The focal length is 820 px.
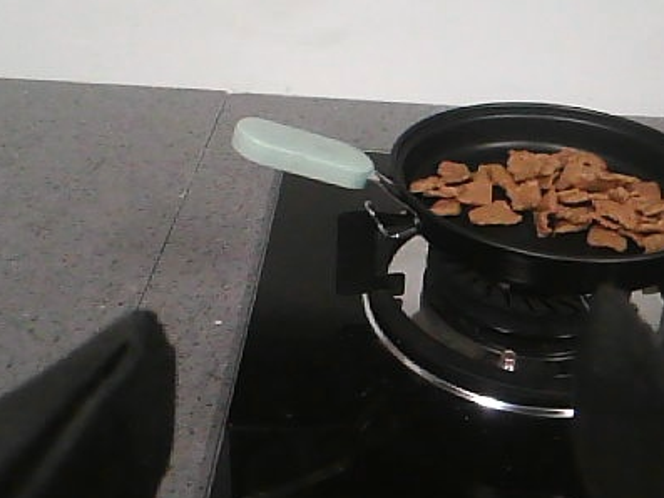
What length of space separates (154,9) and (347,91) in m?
0.165

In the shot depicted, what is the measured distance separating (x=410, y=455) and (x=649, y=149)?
21.6cm

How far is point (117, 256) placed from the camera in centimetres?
48.7

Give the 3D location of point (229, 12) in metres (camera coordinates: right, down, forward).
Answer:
(-0.081, -0.187, 0.646)

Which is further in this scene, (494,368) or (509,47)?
(509,47)

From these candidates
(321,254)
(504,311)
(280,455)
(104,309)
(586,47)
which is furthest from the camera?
(586,47)

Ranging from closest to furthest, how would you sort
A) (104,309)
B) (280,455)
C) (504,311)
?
(280,455), (504,311), (104,309)

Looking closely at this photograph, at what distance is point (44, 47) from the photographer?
67.2 centimetres

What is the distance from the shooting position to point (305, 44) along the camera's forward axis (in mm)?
658

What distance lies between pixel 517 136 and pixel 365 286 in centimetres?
13.1

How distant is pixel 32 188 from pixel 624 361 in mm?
501

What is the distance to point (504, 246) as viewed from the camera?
0.338m

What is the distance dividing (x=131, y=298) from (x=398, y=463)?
179 mm

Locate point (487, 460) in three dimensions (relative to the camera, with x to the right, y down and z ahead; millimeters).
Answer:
(68, 91, 359)

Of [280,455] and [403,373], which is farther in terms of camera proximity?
[403,373]

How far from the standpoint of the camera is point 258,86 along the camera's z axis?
0.682 metres

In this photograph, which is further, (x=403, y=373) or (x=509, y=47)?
(x=509, y=47)

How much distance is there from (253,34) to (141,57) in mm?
94

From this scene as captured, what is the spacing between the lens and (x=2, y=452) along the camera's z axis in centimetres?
7.9

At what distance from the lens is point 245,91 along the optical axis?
685 mm

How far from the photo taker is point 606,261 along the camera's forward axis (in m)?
0.329

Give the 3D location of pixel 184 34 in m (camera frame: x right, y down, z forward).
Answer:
(-0.118, -0.172, 0.659)

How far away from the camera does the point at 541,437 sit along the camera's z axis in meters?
0.370
